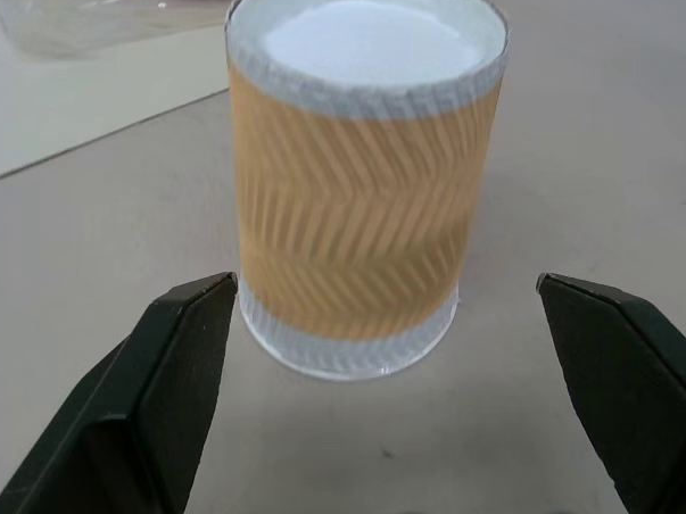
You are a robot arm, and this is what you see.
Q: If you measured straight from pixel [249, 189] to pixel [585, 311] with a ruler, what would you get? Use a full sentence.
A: Measured in 3D, the distance from pixel [249, 189] to pixel [585, 311] is 3 inches.
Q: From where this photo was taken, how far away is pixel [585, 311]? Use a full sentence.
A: The camera sees pixel [585, 311] at a depth of 3 inches.
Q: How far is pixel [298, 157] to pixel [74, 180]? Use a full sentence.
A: Measured in 3D, the distance from pixel [298, 157] to pixel [74, 180] is 6 inches.
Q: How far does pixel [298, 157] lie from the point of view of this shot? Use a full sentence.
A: Pixel [298, 157] sits 4 inches from the camera.
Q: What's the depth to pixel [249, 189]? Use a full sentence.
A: The range from the camera to pixel [249, 189] is 4 inches.
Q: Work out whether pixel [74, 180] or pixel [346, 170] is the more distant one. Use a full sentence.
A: Depth comparison of pixel [74, 180] and pixel [346, 170]: the farther is pixel [74, 180].
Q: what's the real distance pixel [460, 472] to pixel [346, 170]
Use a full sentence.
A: Measured point to point, pixel [460, 472] and pixel [346, 170] are 3 inches apart.
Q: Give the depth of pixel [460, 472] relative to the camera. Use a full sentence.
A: In camera coordinates, pixel [460, 472] has a depth of 5 inches.
